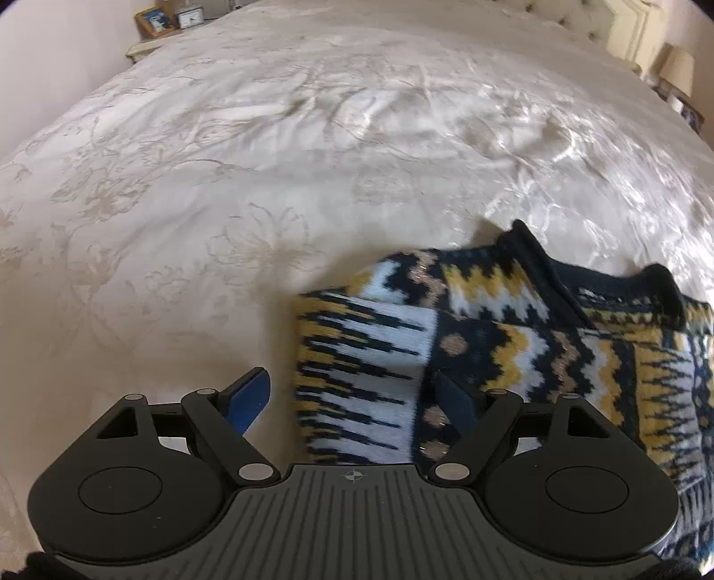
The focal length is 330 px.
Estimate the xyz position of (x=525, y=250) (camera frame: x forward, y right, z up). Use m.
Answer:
(0.192, 0.108, 0.027)

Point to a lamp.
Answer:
(675,67)

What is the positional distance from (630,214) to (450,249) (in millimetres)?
239

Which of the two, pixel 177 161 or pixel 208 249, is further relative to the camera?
pixel 177 161

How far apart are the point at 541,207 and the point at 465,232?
92 millimetres

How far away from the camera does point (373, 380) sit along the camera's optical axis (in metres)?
0.144

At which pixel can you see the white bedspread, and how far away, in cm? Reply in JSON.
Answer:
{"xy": [267, 156], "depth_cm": 24.5}

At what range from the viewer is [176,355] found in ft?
0.496

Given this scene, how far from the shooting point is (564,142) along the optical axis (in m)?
0.318

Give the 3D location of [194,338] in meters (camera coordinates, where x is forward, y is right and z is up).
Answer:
(0.158, -0.085, -0.024)

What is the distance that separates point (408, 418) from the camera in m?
0.135

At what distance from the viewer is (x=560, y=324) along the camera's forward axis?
0.175 meters

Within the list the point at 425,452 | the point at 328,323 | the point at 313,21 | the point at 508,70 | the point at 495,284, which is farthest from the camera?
the point at 313,21

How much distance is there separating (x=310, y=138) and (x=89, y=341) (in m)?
0.233

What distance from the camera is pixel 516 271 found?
19.0cm

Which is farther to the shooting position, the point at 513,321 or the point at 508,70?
the point at 508,70

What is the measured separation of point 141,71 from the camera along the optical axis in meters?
0.391

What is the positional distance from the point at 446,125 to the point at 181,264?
0.282 m

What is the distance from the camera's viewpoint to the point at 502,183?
0.823 ft
